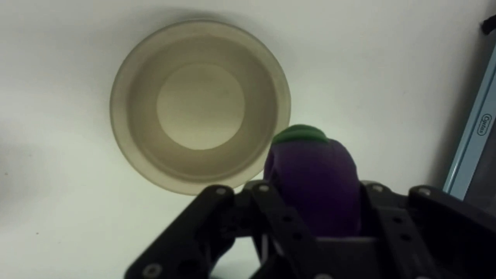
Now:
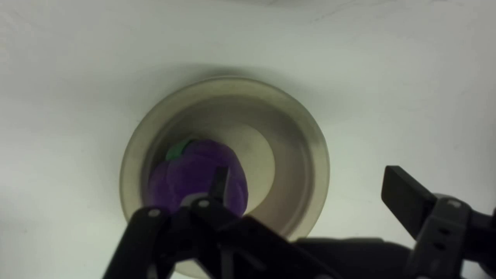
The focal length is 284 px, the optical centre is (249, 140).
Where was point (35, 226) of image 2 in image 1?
[33, 150]
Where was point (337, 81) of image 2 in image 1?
[307, 31]
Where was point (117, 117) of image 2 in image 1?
[103, 54]
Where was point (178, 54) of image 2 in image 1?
out of view
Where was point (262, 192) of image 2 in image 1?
[236, 129]
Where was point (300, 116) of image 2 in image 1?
[270, 59]
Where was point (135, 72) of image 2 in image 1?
[119, 11]
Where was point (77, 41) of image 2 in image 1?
out of view
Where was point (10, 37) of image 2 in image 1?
out of view
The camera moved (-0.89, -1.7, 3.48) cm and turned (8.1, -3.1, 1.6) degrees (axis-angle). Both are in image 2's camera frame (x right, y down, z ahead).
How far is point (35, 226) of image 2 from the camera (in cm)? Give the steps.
Same point in image 1: (33, 150)
Lens distortion: small
Without the rotation = (33, 150) rotated by (-8.1, 3.1, -1.6) degrees = (54, 195)
Disparity in y = 195 - 226 = -31 px
Pixels from centre = 195 - 140 = 55 px
Depth = (focal length × move down - pixels from centre × move ahead) / disparity = (284 × (-1.7) - 55 × 3.48) / (-31) = (-482.8 - 191.4) / (-31) = -674.2 / (-31) = 21.7 cm
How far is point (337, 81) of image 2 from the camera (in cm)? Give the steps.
Same point in image 1: (307, 31)
Lens distortion: small
Without the rotation = (307, 31) rotated by (-8.1, 3.1, -1.6) degrees = (318, 72)
Disparity in x = 318 - 337 = -19 px
Pixels from centre = 318 - 249 = 69 px
Depth = (focal length × move right - pixels from centre × move ahead) / disparity = (284 × (-0.89) - 69 × 3.48) / (-19) = (-252.76 - 240.12) / (-19) = -492.88 / (-19) = 25.9 cm
